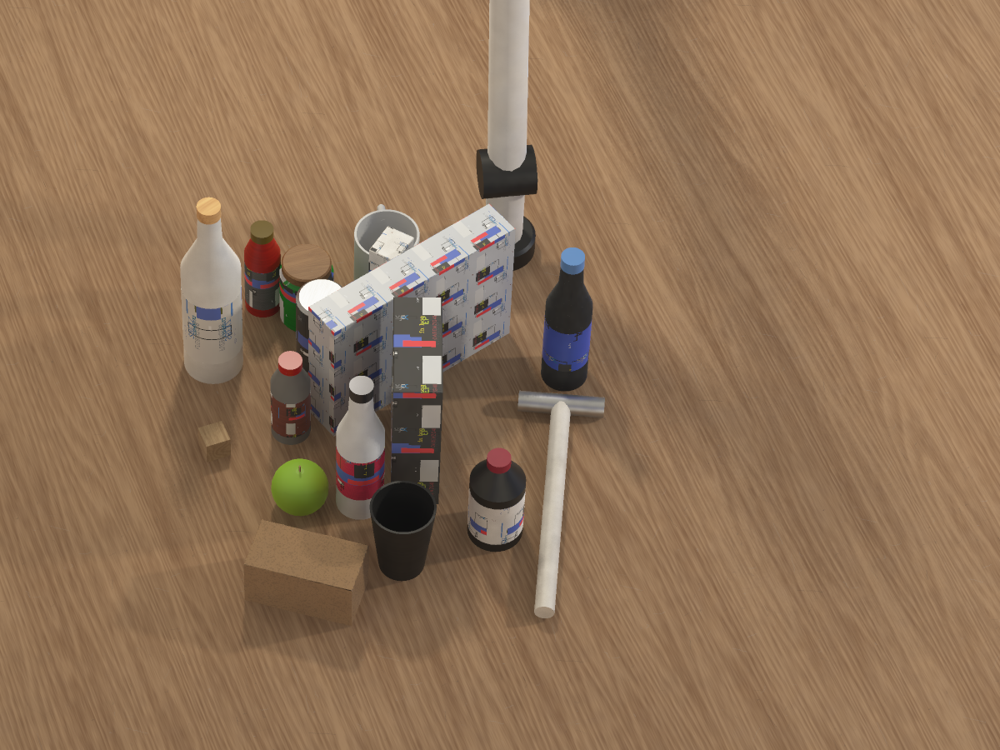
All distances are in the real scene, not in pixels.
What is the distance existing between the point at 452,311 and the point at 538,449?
0.207 metres

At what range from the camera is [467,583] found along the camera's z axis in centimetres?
484.0

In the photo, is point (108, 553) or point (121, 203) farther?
point (121, 203)

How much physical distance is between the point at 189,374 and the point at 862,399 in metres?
0.866

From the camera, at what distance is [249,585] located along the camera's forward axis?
188.37 inches

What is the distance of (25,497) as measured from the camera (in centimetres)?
489.8

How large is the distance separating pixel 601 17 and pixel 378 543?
39.89 inches

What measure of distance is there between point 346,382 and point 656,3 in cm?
88.0

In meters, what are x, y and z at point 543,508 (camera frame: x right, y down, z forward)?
(0.055, 0.167, 4.894)

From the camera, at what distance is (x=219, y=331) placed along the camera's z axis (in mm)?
4944

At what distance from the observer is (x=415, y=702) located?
472.6cm

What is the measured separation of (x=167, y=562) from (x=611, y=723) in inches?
23.23

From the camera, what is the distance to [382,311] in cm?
485.6

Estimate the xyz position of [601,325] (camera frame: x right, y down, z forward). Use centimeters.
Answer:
(13.2, -6.5, 510.9)

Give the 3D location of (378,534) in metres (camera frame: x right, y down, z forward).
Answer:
(-0.148, 0.194, 4.770)

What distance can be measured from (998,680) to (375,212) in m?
1.011

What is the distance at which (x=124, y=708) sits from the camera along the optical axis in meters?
4.705

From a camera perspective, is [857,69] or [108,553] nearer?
[108,553]

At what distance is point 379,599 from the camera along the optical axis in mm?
4820

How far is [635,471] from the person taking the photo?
496.0 centimetres
